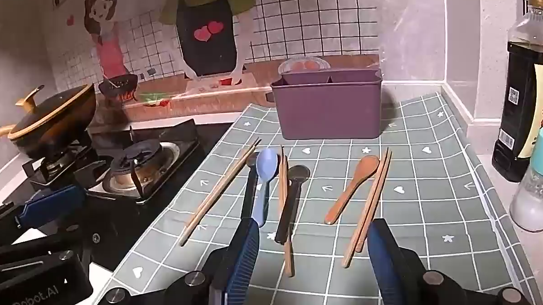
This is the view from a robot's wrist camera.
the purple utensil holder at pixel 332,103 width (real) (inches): 7.1
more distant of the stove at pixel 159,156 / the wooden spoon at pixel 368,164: stove
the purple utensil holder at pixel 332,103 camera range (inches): 18.1
